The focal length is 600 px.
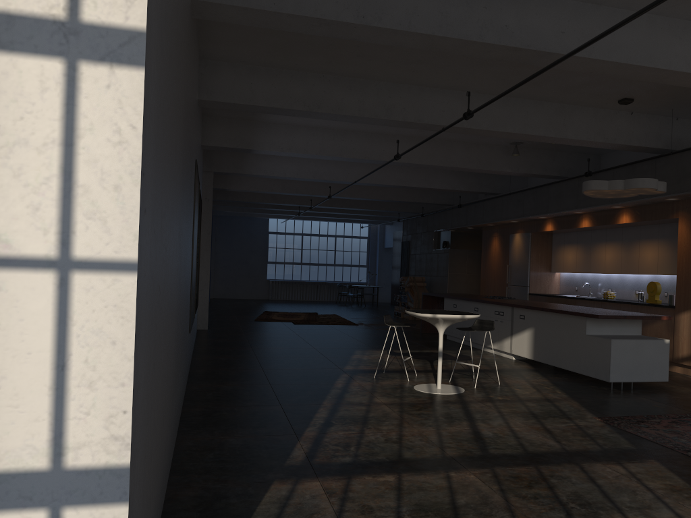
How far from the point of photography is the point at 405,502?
3693 mm

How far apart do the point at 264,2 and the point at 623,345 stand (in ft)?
19.4

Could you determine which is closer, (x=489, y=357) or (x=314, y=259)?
(x=489, y=357)

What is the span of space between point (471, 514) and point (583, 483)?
1.08 m

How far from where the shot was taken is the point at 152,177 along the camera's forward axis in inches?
86.1

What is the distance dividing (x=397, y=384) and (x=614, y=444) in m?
3.00

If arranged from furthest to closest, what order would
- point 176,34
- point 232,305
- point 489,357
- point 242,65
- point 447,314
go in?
1. point 232,305
2. point 489,357
3. point 242,65
4. point 447,314
5. point 176,34

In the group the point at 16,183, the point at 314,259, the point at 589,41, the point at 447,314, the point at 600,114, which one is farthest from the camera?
the point at 314,259

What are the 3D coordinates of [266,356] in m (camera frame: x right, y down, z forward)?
(-1.66, 1.34, 9.50)

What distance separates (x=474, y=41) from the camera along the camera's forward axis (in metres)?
5.24

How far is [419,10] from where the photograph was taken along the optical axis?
5.09m

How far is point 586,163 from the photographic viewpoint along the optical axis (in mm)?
12176

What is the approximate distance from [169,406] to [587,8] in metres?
4.95

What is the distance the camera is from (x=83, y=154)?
1.78m

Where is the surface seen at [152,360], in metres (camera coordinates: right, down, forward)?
(-0.89, 0.36, 2.44)

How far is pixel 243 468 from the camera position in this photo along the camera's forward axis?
13.8ft

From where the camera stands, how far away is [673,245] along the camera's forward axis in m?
10.2

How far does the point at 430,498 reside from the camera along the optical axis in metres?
3.78

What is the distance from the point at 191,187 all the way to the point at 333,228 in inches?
821

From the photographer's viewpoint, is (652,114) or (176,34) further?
(652,114)

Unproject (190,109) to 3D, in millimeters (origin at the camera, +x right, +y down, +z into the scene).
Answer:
(-1598, -1439, 5291)

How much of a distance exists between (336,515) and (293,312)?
15.6 m

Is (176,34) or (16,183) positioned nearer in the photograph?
(16,183)
